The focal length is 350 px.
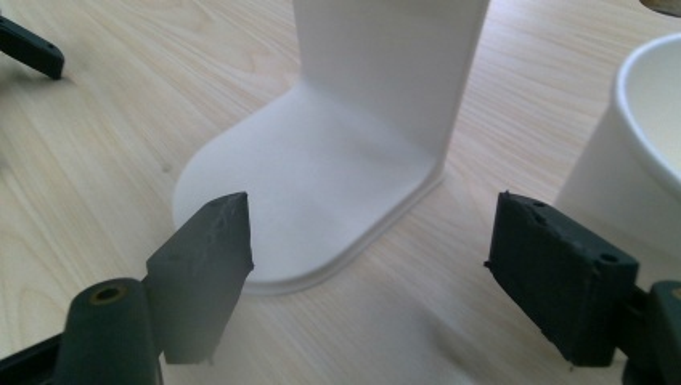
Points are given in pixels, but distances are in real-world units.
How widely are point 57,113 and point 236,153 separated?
0.479 ft

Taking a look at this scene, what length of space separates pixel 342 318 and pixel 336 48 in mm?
130

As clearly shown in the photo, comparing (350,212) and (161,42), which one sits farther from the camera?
(161,42)

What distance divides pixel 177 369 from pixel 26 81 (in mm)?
258

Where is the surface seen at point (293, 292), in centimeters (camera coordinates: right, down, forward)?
(-2.0, 4.4, 15.1)

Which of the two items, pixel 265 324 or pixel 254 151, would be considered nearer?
pixel 265 324

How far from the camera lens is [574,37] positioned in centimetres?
26.0

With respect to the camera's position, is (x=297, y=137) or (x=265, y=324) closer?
(x=265, y=324)

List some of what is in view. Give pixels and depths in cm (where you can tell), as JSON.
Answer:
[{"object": "white base plate", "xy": [305, 185], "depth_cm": 17.3}, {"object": "loose white cup", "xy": [635, 151]}]

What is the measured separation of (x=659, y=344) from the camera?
0.183ft

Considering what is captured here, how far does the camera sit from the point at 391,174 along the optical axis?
0.174m

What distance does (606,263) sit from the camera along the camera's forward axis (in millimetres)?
64

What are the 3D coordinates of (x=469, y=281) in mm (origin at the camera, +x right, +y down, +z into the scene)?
(56, 39, 151)

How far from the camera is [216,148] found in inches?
7.48

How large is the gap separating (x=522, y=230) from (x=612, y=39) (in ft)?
0.861

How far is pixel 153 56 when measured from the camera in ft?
0.884

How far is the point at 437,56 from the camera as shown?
0.470 feet

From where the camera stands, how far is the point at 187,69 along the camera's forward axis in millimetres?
256
